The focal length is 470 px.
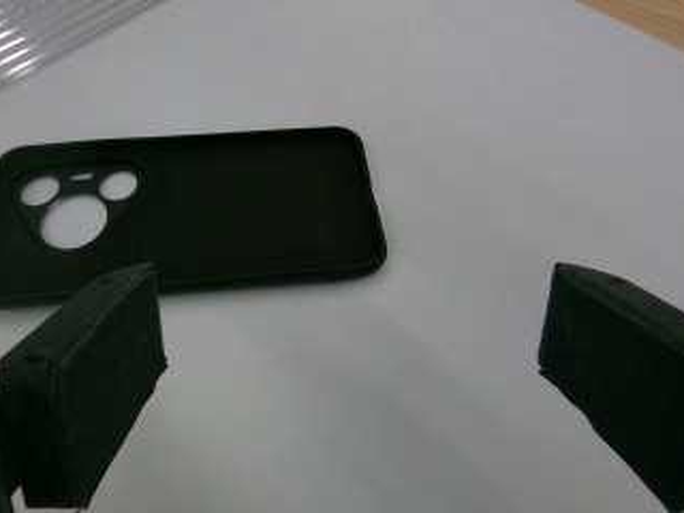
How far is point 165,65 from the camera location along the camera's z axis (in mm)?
251

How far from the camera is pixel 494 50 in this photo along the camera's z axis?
275mm

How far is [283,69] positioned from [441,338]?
16.8cm

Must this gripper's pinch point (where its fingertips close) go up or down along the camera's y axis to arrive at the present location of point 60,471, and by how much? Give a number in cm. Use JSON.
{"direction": "down", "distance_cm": 2.3}

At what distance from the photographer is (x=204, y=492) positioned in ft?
0.504

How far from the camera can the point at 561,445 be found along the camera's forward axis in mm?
172

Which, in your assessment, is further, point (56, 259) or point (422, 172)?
point (422, 172)

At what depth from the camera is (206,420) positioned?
0.540ft

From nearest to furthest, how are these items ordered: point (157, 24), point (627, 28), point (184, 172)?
point (184, 172) < point (157, 24) < point (627, 28)

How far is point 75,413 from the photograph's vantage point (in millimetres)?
63

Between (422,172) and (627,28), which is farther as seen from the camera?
(627,28)

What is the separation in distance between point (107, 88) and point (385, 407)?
214mm

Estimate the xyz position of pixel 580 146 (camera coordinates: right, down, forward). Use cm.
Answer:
(12.0, -5.6, 24.3)

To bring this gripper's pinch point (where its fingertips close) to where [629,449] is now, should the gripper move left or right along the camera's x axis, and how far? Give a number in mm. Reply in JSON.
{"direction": "right", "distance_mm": 46}

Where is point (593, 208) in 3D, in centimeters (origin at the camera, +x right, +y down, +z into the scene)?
(11.7, -2.2, 22.5)

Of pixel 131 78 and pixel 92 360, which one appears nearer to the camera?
pixel 92 360

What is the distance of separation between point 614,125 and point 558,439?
6.66 inches

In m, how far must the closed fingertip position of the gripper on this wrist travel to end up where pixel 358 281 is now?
0.084

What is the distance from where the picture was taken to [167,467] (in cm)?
15.6

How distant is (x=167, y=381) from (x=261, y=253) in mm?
63

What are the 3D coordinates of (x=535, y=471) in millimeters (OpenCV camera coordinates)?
(67, 75, 167)

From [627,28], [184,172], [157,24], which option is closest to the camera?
[184,172]

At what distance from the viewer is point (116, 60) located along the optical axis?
250mm

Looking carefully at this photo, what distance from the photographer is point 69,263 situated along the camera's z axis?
18.6 cm

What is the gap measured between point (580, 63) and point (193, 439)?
11.08 inches

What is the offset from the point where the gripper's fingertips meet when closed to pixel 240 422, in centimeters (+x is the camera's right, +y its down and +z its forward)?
(-3.7, 5.3, 5.3)

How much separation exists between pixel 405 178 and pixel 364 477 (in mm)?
132
